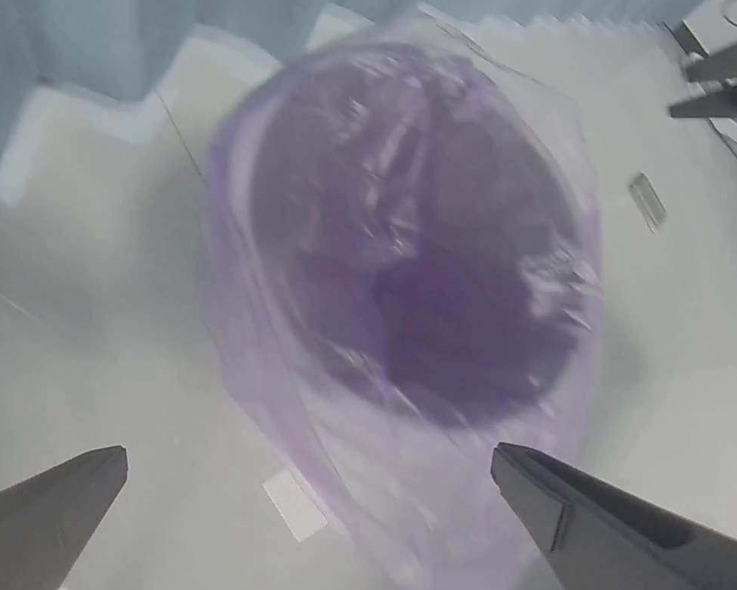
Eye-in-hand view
Input: 140 mm: is pixel (271, 506) farther than that from the camera? Write 1 for yes and 0 for no.
Output: 1
Input: How far off is pixel (175, 462) from whoever took this picture (millimeters)? Roughly is fine.
Output: Approx. 318 mm
Input: Of pixel (457, 548) and pixel (83, 82), which is a longer way from the camera?
Output: Pixel (457, 548)
Input: Please tell me the depth of pixel (272, 165) as seen from the camera. [millimeters] Roughly is fine.
Output: Approx. 179 mm
Input: Depth reading at pixel (624, 17) (millimeters)? Roughly is fine.
Output: Approx. 945 mm
Input: How far is pixel (125, 563) from where the picture was taken (millimeters)? Roughly is fine.
Output: Approx. 275 mm
